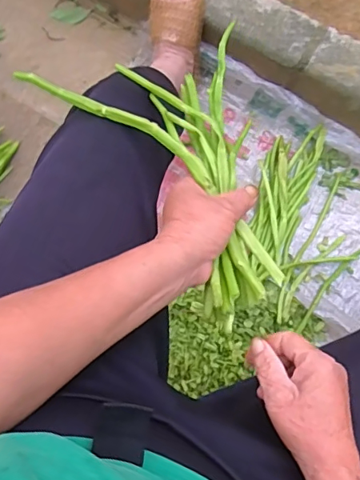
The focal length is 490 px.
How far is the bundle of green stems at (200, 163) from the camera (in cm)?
44.7
